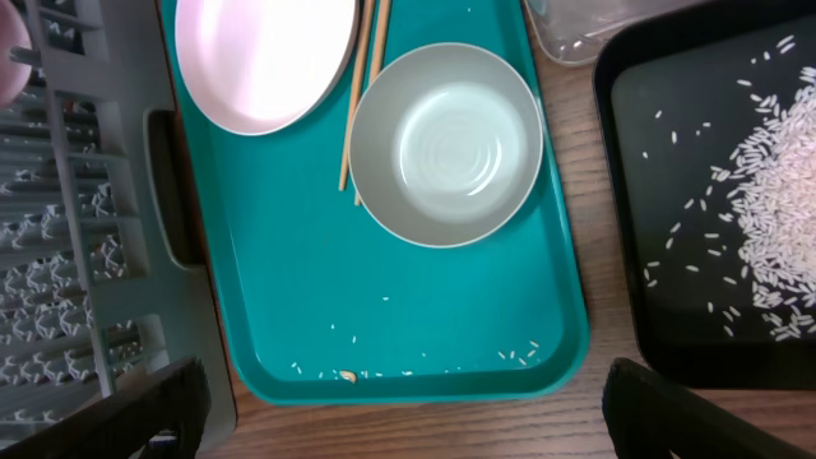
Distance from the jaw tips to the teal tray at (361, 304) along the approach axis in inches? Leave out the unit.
7.9

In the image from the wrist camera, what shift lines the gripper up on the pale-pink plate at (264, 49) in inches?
4.7 to the left, 2.5 up

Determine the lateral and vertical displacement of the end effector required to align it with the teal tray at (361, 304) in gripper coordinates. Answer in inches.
1.4 to the left, 4.7 down

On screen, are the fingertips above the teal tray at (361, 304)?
no

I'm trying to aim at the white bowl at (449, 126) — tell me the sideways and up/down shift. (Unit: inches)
1.2 to the right, 0.6 up

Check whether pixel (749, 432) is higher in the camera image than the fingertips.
no

